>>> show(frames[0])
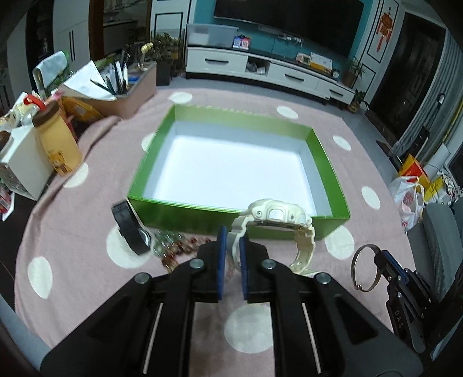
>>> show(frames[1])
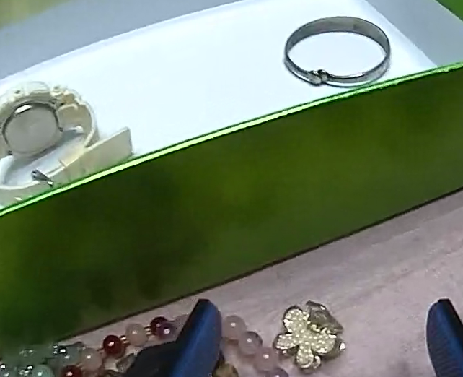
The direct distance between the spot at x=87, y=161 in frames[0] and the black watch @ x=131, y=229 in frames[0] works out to 22.9 centimetres.
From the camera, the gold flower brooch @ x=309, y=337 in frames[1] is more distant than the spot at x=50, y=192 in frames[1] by 3.3 centimetres.
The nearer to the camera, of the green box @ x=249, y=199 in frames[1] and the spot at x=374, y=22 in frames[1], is the green box @ x=249, y=199 in frames[1].
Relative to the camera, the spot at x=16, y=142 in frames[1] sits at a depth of 20.5 centimetres.
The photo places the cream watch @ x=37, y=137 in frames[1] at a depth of 21.0 centimetres.
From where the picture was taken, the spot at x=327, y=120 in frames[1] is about 11.6 centimetres away.
